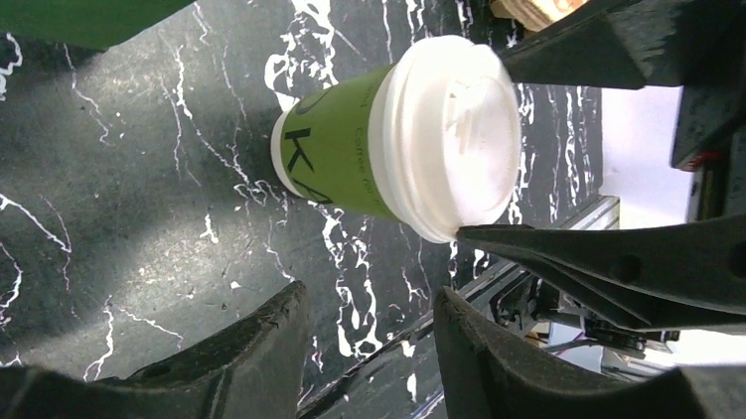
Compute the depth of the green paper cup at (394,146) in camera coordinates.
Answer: 161 mm.
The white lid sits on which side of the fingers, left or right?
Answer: Right.
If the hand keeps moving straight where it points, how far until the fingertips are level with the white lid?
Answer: 52 mm.
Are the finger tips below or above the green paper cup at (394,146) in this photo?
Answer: Below.
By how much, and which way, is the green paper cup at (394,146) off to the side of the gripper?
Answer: Right by 9 mm.
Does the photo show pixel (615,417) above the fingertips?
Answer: No.
